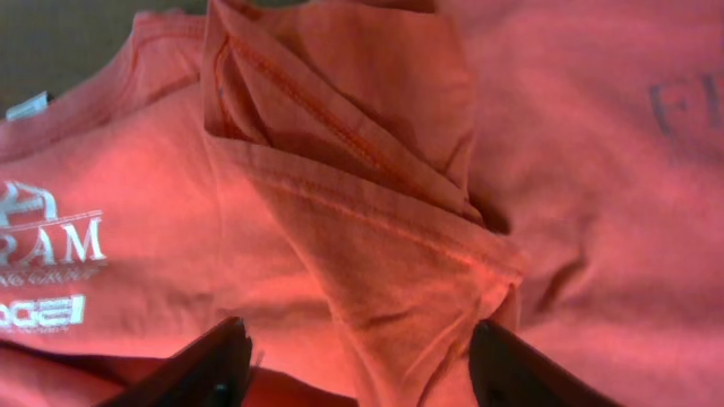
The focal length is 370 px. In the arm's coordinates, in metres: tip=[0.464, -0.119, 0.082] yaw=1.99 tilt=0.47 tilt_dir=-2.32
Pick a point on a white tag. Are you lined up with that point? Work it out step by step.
White tag: pixel (34, 105)
Going straight down, the gripper lands at: (394, 274)
Gap right in the image ≈ -0.229 m
Gap up in the image ≈ 0.095 m
Image right, in the arm's axes = (cos(yaw), sin(yaw)) = (cos(1.99), sin(1.99)) = (-0.407, 0.913)
Image up, in the arm's axes = (-sin(yaw), cos(yaw)) = (-0.913, -0.407)
Move = gap right × image right + gap up × image up = -0.229 × (-0.407, 0.913) + 0.095 × (-0.913, -0.407) = (0.006, -0.248) m
New position = tip + move = (0.464, -0.119) + (0.006, -0.248) = (0.470, -0.367) m
Length of the move = √(0.006² + (-0.248)²) = 0.248 m
Lined up (within 0.02 m)? 0.248 ≥ 0.02, so no
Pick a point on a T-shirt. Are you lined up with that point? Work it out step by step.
T-shirt: pixel (179, 173)
Going straight down, the gripper lands at: (394, 274)
Gap right in the image ≈ -0.113 m
Gap up in the image ≈ 0.049 m
Image right, in the arm's axes = (cos(yaw), sin(yaw)) = (cos(1.99), sin(1.99)) = (-0.407, 0.913)
Image up, in the arm's axes = (-sin(yaw), cos(yaw)) = (-0.913, -0.407)
Move = gap right × image right + gap up × image up = -0.113 × (-0.407, 0.913) + 0.049 × (-0.913, -0.407) = (0.001, -0.123) m
New position = tip + move = (0.464, -0.119) + (0.001, -0.123) = (0.465, -0.242) m
Length of the move = √(0.001² + (-0.123)²) = 0.123 m
Lined up (within 0.02 m)? 0.123 ≥ 0.02, so no
